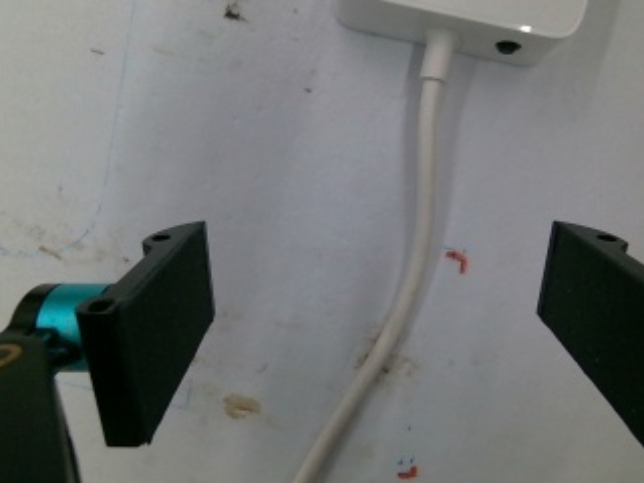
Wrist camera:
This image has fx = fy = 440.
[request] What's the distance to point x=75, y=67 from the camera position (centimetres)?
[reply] 18.2cm
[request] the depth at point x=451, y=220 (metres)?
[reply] 0.177m
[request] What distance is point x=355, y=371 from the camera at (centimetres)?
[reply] 18.5cm
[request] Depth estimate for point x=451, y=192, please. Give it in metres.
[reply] 0.176m
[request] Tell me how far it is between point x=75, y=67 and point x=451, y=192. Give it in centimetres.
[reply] 16.2cm
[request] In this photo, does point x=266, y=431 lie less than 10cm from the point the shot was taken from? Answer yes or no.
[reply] No
